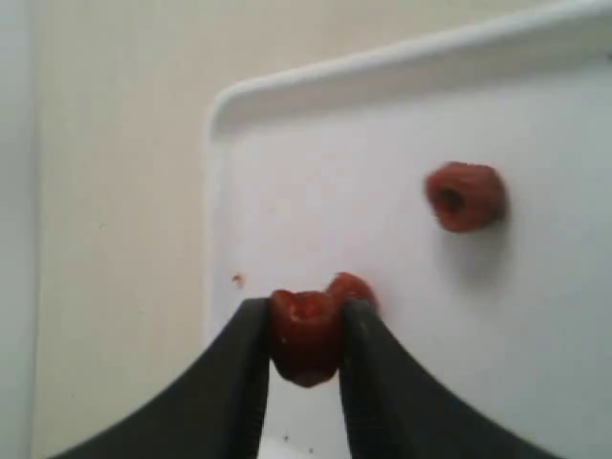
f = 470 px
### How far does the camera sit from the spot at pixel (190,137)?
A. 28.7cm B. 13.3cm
A

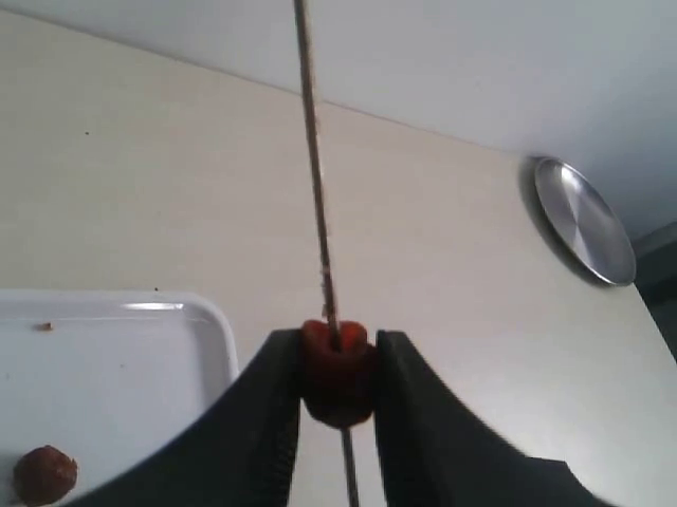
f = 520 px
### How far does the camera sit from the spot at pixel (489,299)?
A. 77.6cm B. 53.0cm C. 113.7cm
B

